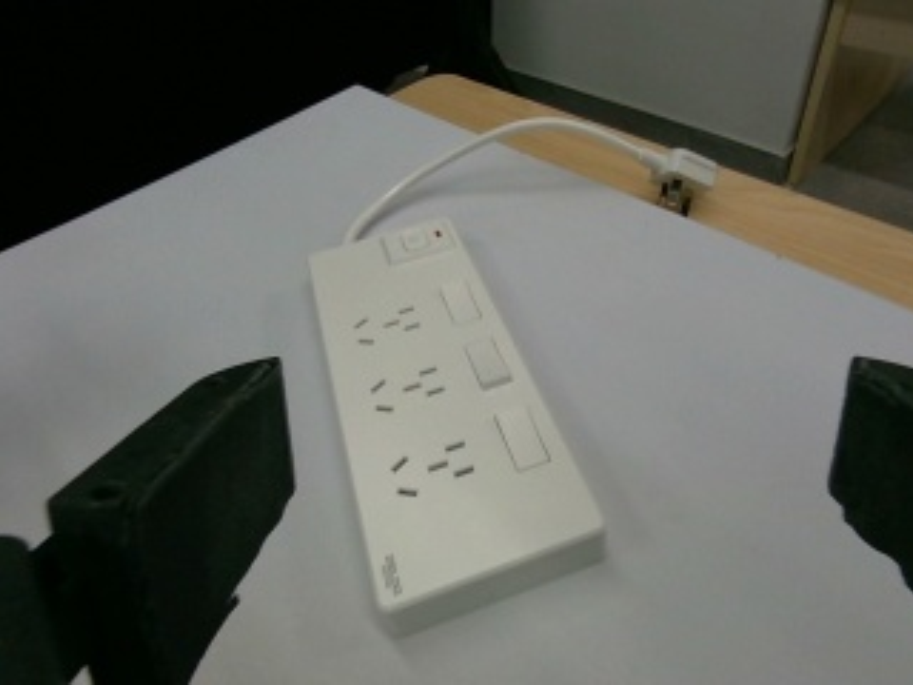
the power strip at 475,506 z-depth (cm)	23.2
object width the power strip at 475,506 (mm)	83
